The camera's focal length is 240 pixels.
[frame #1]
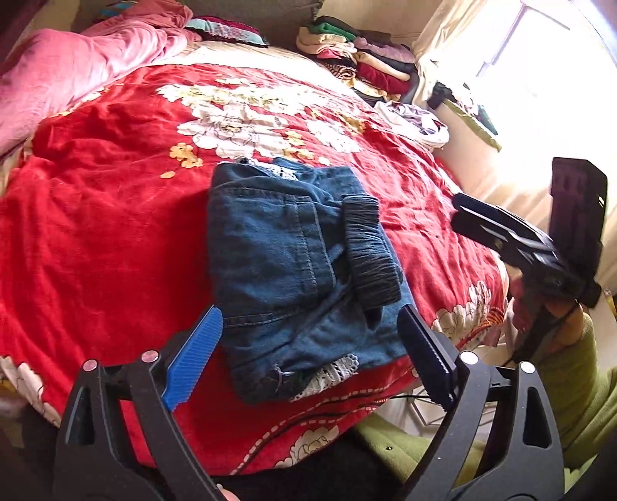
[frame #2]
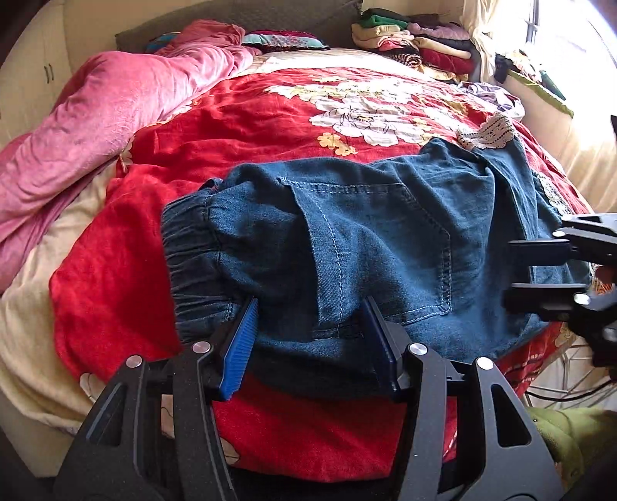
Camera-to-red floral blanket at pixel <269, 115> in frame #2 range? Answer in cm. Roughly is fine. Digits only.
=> 28
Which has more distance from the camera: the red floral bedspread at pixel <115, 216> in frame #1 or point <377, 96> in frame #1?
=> point <377, 96> in frame #1
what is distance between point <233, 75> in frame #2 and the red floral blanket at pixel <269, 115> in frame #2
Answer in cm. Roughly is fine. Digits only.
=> 54
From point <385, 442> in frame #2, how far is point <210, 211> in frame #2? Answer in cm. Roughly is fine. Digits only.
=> 16
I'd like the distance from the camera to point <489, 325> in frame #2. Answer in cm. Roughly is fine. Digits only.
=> 12
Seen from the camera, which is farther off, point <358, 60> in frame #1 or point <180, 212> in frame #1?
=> point <358, 60> in frame #1
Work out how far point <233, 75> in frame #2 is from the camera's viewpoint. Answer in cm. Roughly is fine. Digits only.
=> 60
